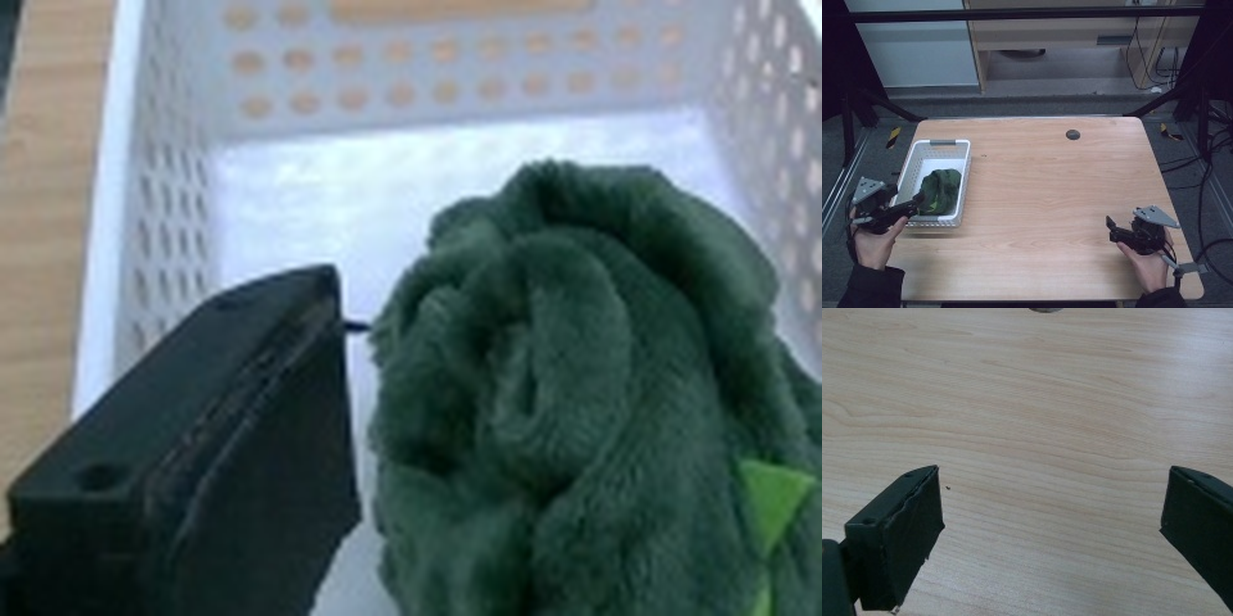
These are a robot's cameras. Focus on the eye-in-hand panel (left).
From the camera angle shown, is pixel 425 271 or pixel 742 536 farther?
pixel 425 271

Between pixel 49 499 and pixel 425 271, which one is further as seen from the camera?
pixel 425 271

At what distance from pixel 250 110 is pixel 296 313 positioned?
0.858ft

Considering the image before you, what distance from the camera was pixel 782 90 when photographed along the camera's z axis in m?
0.290

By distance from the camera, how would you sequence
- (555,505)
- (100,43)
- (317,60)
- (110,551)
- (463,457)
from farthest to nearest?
1. (100,43)
2. (317,60)
3. (463,457)
4. (555,505)
5. (110,551)

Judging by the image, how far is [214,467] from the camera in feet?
0.250

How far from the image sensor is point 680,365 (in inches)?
6.99

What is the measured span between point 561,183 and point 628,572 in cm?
9.1

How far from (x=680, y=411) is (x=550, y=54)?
192 mm

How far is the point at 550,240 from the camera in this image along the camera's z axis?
0.198 meters

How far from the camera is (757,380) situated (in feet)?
0.647

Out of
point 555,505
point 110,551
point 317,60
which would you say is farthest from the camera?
point 317,60

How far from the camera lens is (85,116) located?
37.2 cm

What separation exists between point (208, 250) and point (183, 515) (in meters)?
0.250

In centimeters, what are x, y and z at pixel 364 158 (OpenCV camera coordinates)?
(-1.2, -4.6, 34.9)

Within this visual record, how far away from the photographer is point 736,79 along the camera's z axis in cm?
32.5

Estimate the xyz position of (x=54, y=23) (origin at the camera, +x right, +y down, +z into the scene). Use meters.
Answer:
(-0.117, -0.096, 0.404)

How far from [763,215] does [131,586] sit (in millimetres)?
271

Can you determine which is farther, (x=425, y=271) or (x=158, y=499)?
(x=425, y=271)

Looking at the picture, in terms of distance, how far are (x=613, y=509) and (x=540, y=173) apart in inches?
3.44

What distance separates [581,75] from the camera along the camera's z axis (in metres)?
0.346

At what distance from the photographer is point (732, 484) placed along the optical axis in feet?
0.599

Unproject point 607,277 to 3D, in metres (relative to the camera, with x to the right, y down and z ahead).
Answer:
(0.034, -0.005, 0.189)
